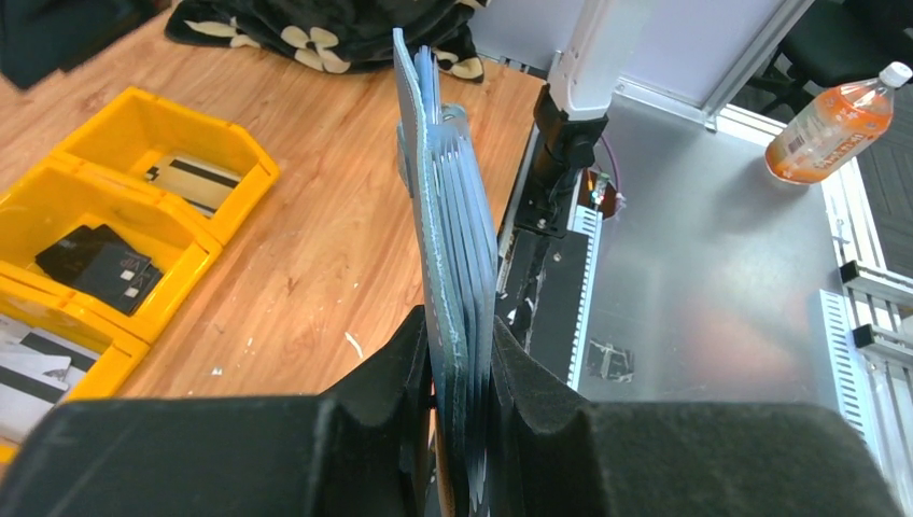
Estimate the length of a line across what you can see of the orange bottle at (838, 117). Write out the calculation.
Physical size: about 10.2 cm
Opposite edges: (820, 93), (862, 149)
Apparent size = sqrt((862 - 820)^2 + (149 - 93)^2) = 70 px
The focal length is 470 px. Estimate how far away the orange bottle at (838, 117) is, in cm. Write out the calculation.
Distance = focal length * physical size / apparent size = 470 * 10.2 / 70 = 68.5 cm
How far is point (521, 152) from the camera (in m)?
0.69
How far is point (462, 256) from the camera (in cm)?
10.3
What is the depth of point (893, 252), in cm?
200.7
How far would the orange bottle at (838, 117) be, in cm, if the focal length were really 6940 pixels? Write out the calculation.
Distance = focal length * physical size / apparent size = 6940 * 10.2 / 70 = 1011.3 cm
